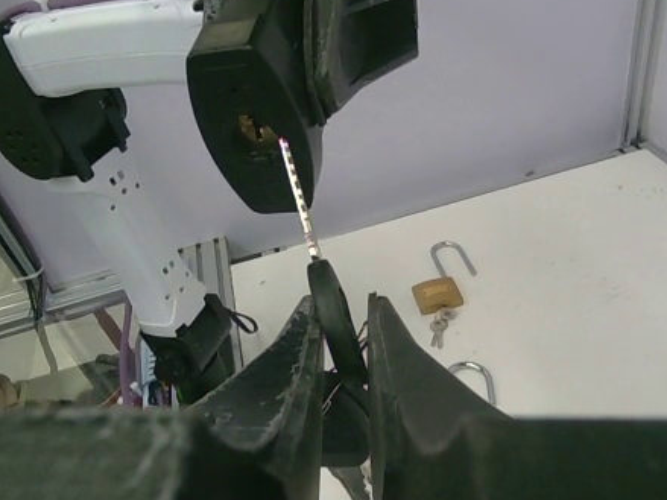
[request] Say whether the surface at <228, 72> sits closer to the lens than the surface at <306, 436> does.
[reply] No.
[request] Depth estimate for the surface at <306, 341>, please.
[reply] 10.9 centimetres.
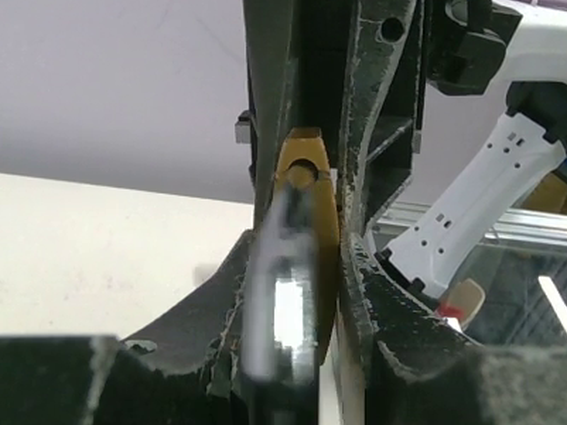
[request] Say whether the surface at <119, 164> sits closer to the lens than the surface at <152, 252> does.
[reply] No.
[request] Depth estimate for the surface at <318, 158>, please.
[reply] 13.4 centimetres.
